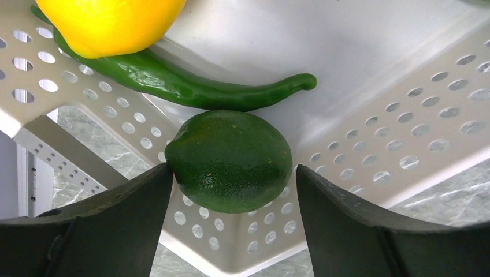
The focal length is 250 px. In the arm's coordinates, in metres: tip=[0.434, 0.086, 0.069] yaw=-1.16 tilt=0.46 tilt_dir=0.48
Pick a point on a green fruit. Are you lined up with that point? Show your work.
Green fruit: at (229, 157)
Going straight down, the gripper lands at: (234, 169)
Gap right in the image ~ -0.001 m
Gap up in the image ~ 0.015 m
Image right, in the arm's axes = (cos(yaw), sin(yaw)) = (cos(-1.16), sin(-1.16)) = (0.399, -0.917)
Image up, in the arm's axes = (-sin(yaw), cos(yaw)) = (0.917, 0.399)
Move = gap right * image right + gap up * image up = -0.001 * (0.399, -0.917) + 0.015 * (0.917, 0.399) = (0.013, 0.007) m
New position = tip + move = (0.434, 0.086) + (0.013, 0.007) = (0.447, 0.093) m
Length of the move = sqrt(0.013**2 + 0.007**2) = 0.015 m
Lined up (within 0.02 m)? 0.015 < 0.02, so yes
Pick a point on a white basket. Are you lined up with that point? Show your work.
White basket: at (386, 129)
Going straight down, the gripper lands at: (234, 169)
Gap right in the image ~ 0.095 m
Gap up in the image ~ 0.020 m
Image right, in the arm's axes = (cos(yaw), sin(yaw)) = (cos(-1.16), sin(-1.16)) = (0.399, -0.917)
Image up, in the arm's axes = (-sin(yaw), cos(yaw)) = (0.917, 0.399)
Move = gap right * image right + gap up * image up = 0.095 * (0.399, -0.917) + 0.020 * (0.917, 0.399) = (0.056, -0.079) m
New position = tip + move = (0.434, 0.086) + (0.056, -0.079) = (0.490, 0.007) m
Length of the move = sqrt(0.056**2 + (-0.079)**2) = 0.097 m
Lined up (within 0.02 m)? 0.097 >= 0.02, so no
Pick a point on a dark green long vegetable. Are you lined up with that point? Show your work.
Dark green long vegetable: at (140, 70)
Going straight down, the gripper lands at: (234, 169)
Gap right in the image ~ -0.056 m
Gap up in the image ~ 0.055 m
Image right, in the arm's axes = (cos(yaw), sin(yaw)) = (cos(-1.16), sin(-1.16)) = (0.399, -0.917)
Image up, in the arm's axes = (-sin(yaw), cos(yaw)) = (0.917, 0.399)
Move = gap right * image right + gap up * image up = -0.056 * (0.399, -0.917) + 0.055 * (0.917, 0.399) = (0.028, 0.073) m
New position = tip + move = (0.434, 0.086) + (0.028, 0.073) = (0.462, 0.159) m
Length of the move = sqrt(0.028**2 + 0.073**2) = 0.078 m
Lined up (within 0.02 m)? 0.078 >= 0.02, so no
